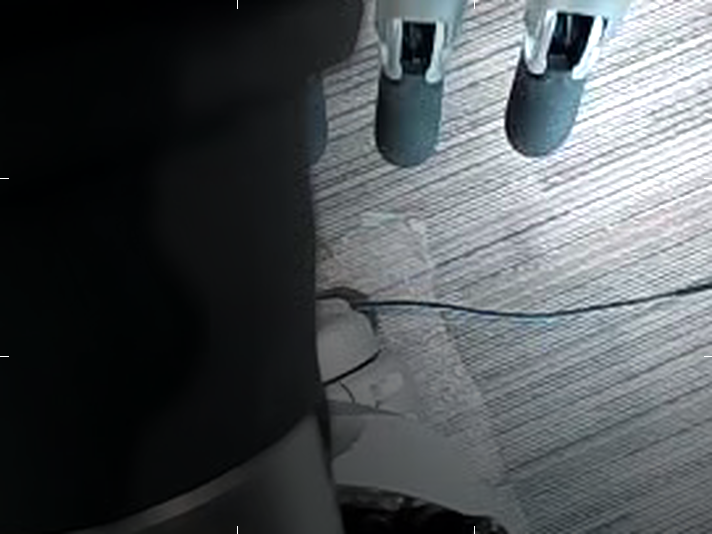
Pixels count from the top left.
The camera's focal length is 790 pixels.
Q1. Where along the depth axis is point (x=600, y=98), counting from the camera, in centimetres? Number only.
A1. 68.0

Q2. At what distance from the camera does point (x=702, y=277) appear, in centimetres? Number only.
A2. 69.0

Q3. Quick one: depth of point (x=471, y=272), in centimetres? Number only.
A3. 66.8

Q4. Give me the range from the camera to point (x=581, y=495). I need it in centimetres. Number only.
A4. 67.7

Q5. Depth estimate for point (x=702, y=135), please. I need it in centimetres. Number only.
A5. 69.0

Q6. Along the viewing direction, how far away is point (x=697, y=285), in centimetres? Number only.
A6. 68.9

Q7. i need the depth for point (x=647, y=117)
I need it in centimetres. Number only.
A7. 68.5

